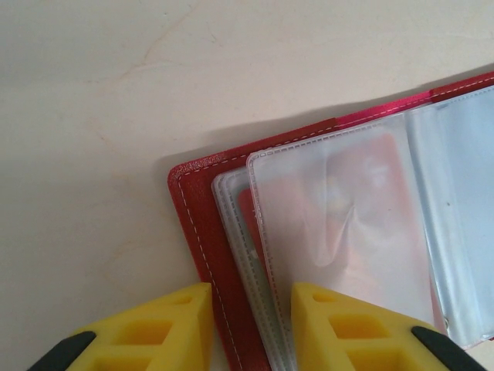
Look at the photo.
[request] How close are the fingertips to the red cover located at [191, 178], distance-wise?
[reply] 4.2 cm
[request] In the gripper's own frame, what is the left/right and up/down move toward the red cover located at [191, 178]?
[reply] 1.9 cm left, 3.3 cm up
